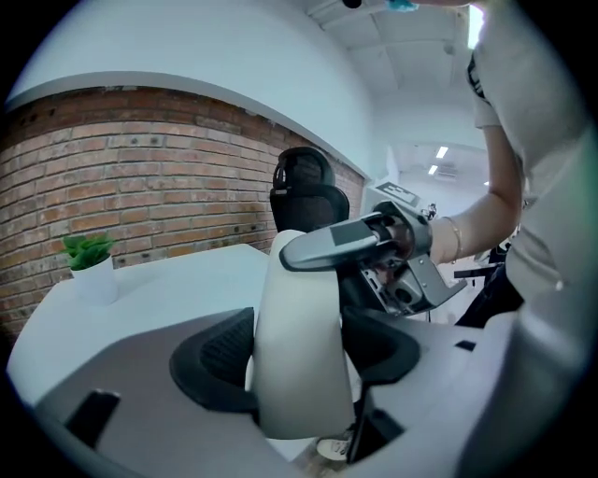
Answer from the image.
**Question:** Find which of the point at [182, 208] and the point at [414, 258] lies farther from the camera.
**Answer:** the point at [182, 208]

**Question:** Determine whether the point at [278, 309] or the point at [304, 226] is closer to the camera.
**Answer:** the point at [278, 309]

**Question:** Range to the point at [200, 236]?
**Answer:** about 59.9 cm

